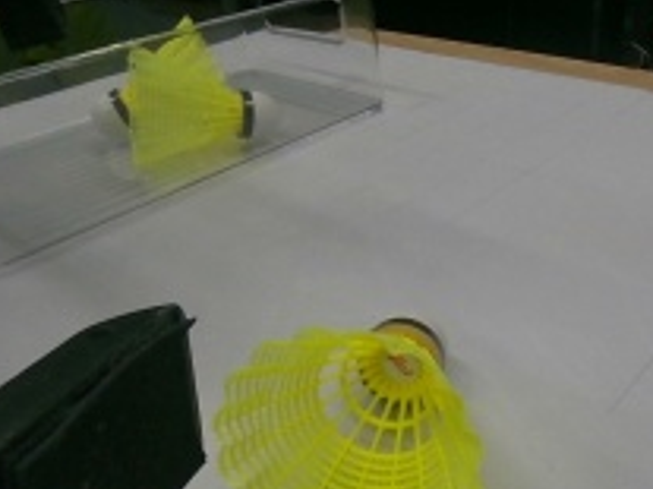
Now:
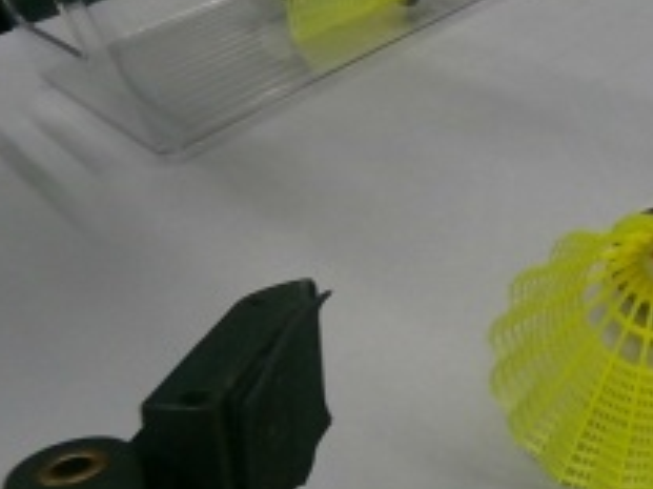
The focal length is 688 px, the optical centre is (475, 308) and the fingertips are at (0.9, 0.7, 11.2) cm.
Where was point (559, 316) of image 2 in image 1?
[294, 408]
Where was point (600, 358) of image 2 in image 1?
[336, 444]
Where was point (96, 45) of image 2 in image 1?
out of view
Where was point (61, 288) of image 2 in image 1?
out of view
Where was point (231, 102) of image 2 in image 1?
[65, 221]
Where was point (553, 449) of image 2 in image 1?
out of view
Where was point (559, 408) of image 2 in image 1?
[291, 487]
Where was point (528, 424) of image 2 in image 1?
out of view
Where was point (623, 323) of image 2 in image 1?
[360, 414]
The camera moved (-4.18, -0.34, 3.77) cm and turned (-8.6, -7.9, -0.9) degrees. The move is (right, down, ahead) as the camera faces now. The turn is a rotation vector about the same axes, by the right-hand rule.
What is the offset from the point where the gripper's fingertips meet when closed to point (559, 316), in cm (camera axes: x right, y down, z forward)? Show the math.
In image 1: (294, 408)
Lens distortion: small
With the camera's turn undone = (294, 408) rotated by (8.6, 7.9, 0.9) degrees = (393, 301)
Parallax in x = 393 - 559 = -166 px
Pixels from centre = 393 - 475 = -82 px
Depth = (focal length × move right - pixels from centre × move ahead) / parallax = (688 × (-4.18) - (-82) × 3.77) / (-166) = (-2875.84 - (-309.14)) / (-166) = -2566.7 / (-166) = 15.5 cm
Right of the camera = (x - centre x) × depth / focal length = (559 - 475) × 15.5 / 688 = 1.9 cm
Down from the camera = (y - centre y) × depth / focal length = (316 - 308) × 15.5 / 688 = 0.2 cm
Offset = (right, down, depth) - fingertips = (1.9, 0.2, 15.5) - (0.9, 0.7, 11.2) = (1.0, -0.5, 4.3) cm
Between the fingers? no
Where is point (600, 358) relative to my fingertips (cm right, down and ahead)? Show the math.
In image 1: (336, 444)
Lens distortion: small
With the camera's turn undone = (336, 444) rotated by (8.6, 7.9, 0.9) degrees = (433, 336)
Parallax in x = 433 - 600 = -167 px
Pixels from centre = 433 - 475 = -42 px
Depth = (focal length × move right - pixels from centre × move ahead) / parallax = (688 × (-4.18) - (-42) × 3.77) / (-167) = (-2875.84 - (-158.34)) / (-167) = -2717.5 / (-167) = 16.3 cm
Right of the camera = (x - centre x) × depth / focal length = (600 - 475) × 16.3 / 688 = 3.0 cm
Down from the camera = (y - centre y) × depth / focal length = (358 - 308) × 16.3 / 688 = 1.2 cm
Offset = (right, down, depth) - fingertips = (3.0, 1.2, 16.3) - (0.9, 0.7, 11.2) = (2.1, 0.5, 5.1) cm
Between the fingers? no
